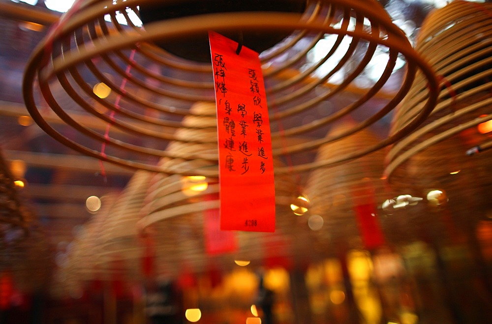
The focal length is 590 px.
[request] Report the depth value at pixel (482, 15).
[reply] Estimated at 1.39 m.
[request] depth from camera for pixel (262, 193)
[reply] I'd estimate 1.07 m.
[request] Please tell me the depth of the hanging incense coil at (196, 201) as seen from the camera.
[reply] Roughly 1.75 m from the viewpoint.
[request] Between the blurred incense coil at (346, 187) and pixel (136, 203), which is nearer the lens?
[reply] The blurred incense coil at (346, 187) is closest.
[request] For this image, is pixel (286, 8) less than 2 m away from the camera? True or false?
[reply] true
